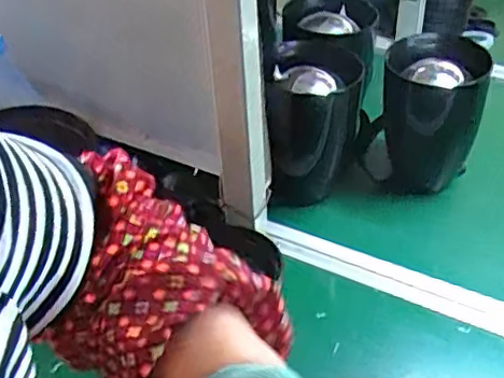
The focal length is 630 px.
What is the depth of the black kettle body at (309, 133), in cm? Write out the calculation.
Edges: (319, 40), (301, 206)
Physical size ≈ 21.2 cm
Size in the image = √((319 - 301)² + (206 - 40)²) = 167 px
Distance from the camera = focal length · physical size / size in the image = 630 · 21.2 / 167 = 80.0 cm
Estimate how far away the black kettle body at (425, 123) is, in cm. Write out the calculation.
Edges: (451, 34), (396, 192)
Physical size ≈ 21.9 cm
Size in the image = √((451 - 396)² + (192 - 34)²) = 167 px
Distance from the camera = focal length · physical size / size in the image = 630 · 21.9 / 167 = 82.6 cm
